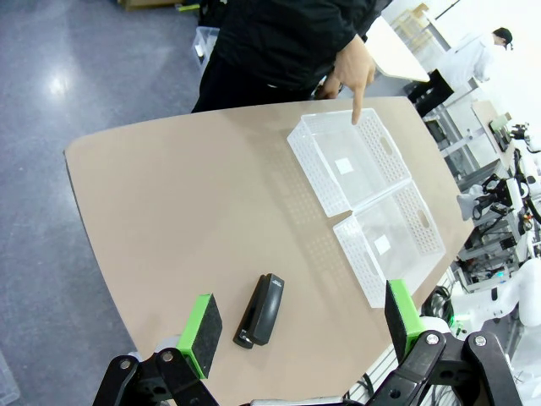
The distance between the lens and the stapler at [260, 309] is 0.426 m.
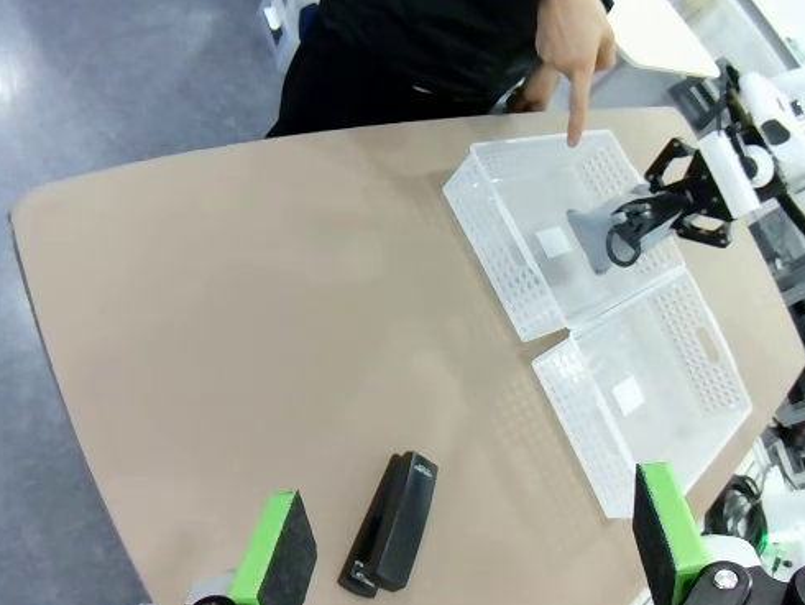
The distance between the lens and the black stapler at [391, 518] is 0.428 m.
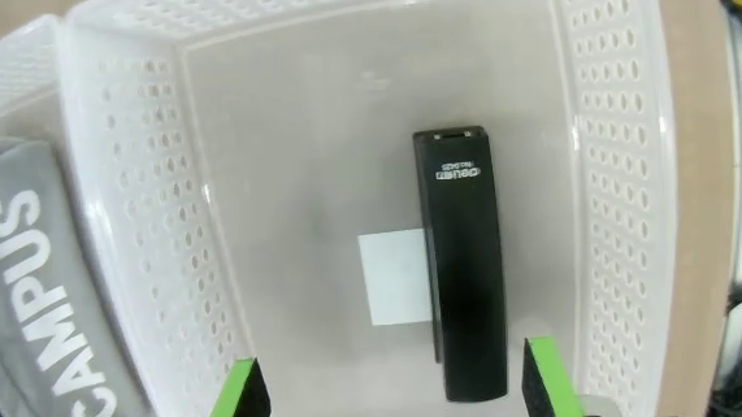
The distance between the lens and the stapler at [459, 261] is 0.180 m.
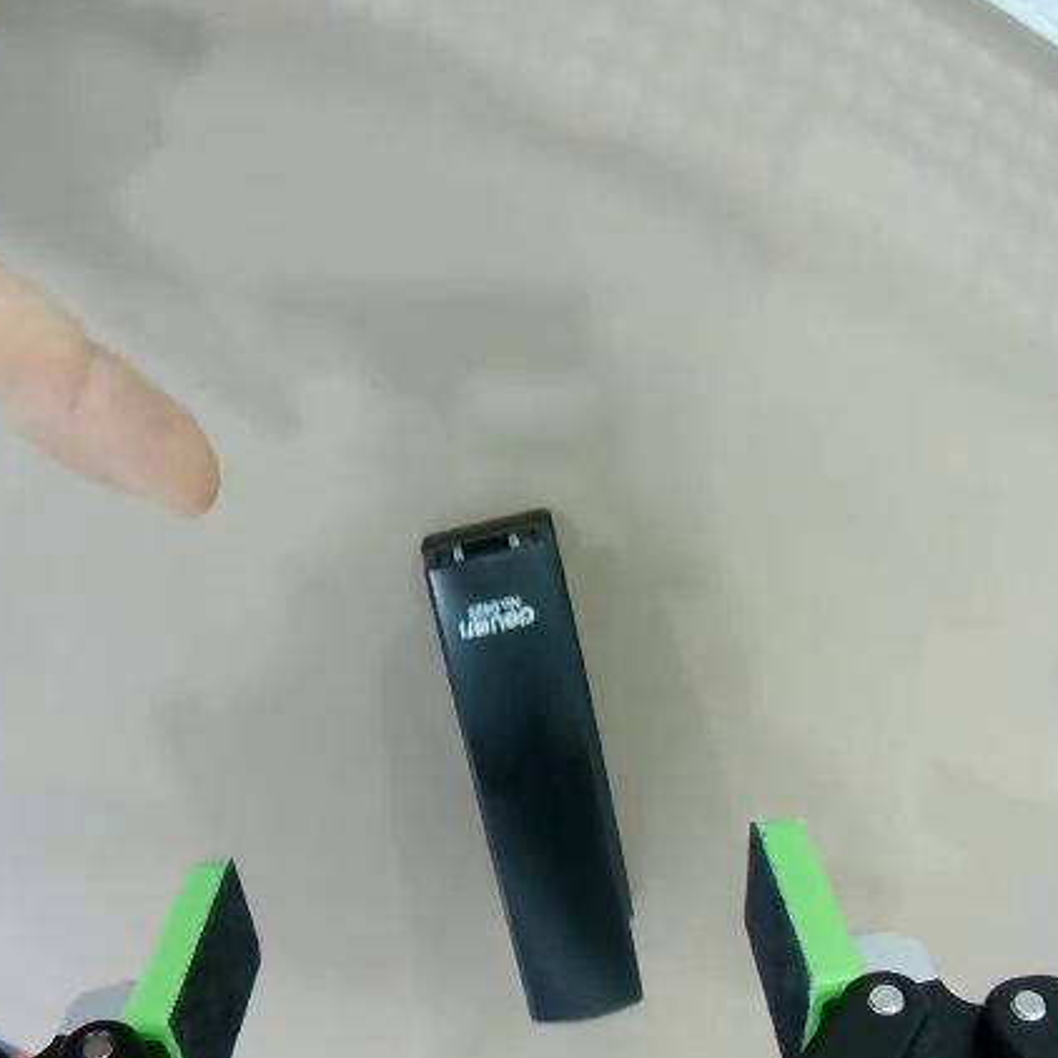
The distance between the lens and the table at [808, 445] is 0.212 m.
